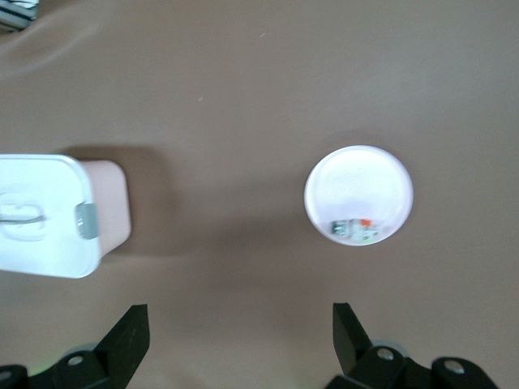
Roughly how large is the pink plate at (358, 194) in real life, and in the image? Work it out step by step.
True size ≈ 19.1 cm
Edges: (304, 195), (413, 195)
Apparent size = 413 − 304 = 109 px
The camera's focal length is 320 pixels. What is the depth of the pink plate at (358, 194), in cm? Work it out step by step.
Depth = focal length × true size / apparent size = 320 × 19.1 / 109 = 56.1 cm
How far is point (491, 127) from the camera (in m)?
0.506
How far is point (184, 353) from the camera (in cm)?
76.6
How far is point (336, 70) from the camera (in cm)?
54.9
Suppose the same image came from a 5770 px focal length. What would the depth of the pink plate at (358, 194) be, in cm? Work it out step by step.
Depth = focal length × true size / apparent size = 5770 × 19.1 / 109 = 1011.1 cm
